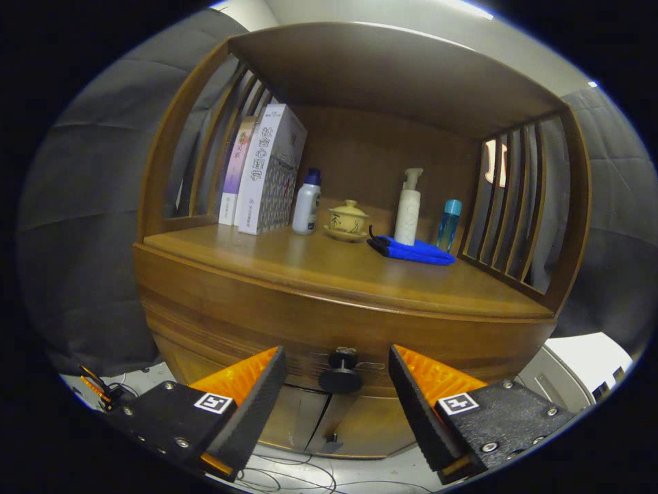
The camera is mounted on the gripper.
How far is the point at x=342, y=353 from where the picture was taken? Somewhere near 18.2 cm.
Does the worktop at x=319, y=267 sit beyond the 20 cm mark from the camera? Yes
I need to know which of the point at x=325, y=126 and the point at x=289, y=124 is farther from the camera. That would be the point at x=325, y=126.
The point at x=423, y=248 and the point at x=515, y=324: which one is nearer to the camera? The nearer one is the point at x=515, y=324.
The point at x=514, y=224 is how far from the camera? 29.4 cm.
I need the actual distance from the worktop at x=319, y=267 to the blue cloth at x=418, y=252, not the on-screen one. The distance is about 19.9 cm.
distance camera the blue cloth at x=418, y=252 Somewhere near 35.7 cm.
